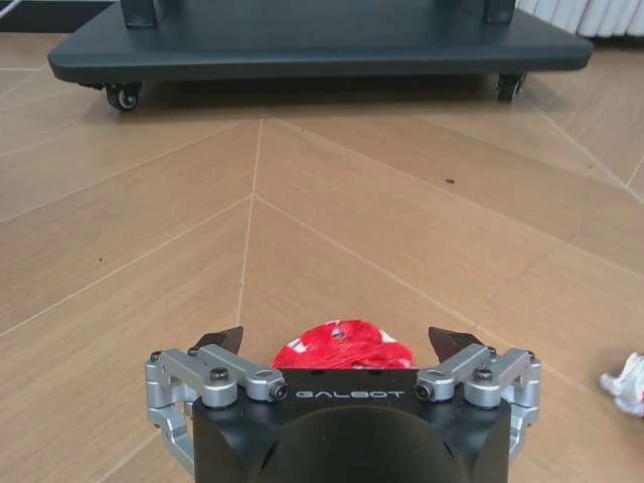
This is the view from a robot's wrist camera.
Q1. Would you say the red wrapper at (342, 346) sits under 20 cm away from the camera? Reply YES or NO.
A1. NO

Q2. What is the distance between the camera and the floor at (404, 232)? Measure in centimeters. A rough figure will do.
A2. 37

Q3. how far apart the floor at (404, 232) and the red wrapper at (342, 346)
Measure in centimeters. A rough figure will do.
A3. 16

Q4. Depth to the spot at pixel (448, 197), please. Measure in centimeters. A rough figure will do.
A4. 41

